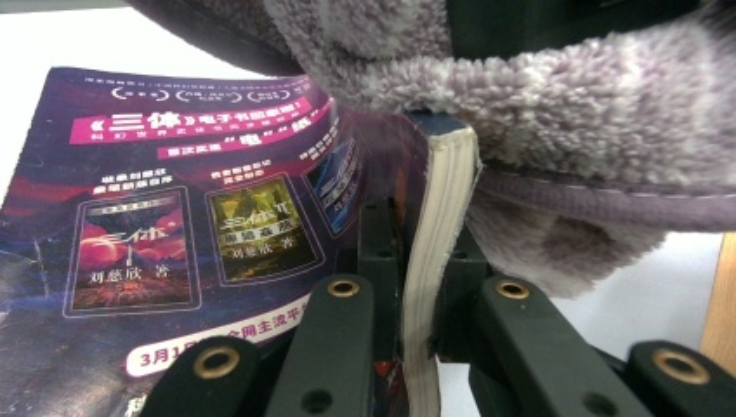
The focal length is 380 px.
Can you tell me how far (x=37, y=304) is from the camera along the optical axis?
0.120 metres

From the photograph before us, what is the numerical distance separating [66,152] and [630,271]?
0.277 m

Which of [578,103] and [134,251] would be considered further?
[134,251]

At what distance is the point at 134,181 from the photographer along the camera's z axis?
0.556ft

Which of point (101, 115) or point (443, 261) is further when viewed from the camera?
point (101, 115)

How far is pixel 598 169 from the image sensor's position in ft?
0.252

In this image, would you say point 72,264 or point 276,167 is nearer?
point 72,264

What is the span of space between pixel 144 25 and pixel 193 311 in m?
0.312

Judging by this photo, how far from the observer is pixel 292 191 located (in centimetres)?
18.4

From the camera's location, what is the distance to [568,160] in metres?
0.078

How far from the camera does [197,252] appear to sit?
14.8cm

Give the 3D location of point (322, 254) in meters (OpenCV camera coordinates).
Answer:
(-0.018, 0.019, 0.157)

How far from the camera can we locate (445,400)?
10.7cm

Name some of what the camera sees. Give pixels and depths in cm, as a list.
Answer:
- book (164, 235): 15.1 cm

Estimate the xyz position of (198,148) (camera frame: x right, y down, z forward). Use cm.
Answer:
(-8.8, -3.1, 19.7)

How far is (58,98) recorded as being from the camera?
201mm

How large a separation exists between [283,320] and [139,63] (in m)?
0.244
